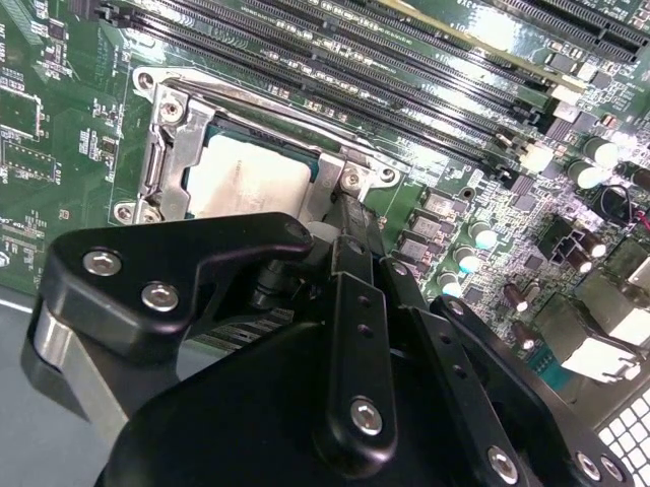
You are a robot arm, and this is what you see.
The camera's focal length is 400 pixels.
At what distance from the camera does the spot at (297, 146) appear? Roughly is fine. 6 inches
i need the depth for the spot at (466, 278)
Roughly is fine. 7 inches
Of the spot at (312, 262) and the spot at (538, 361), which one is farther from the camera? the spot at (538, 361)
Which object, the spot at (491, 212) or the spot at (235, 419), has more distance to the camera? the spot at (491, 212)
